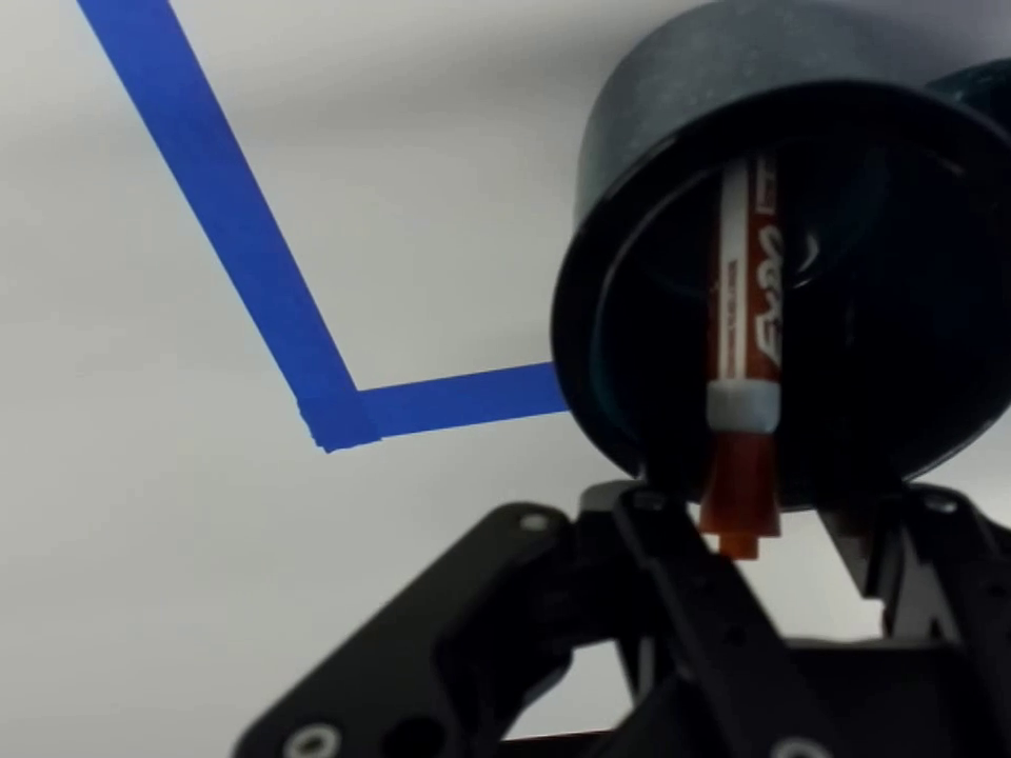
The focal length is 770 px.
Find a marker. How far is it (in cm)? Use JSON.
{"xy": [742, 296], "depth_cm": 17.7}
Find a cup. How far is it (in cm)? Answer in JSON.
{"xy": [697, 106], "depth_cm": 13.8}
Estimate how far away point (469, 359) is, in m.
0.279
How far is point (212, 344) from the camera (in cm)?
27.4
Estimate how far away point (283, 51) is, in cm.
21.3
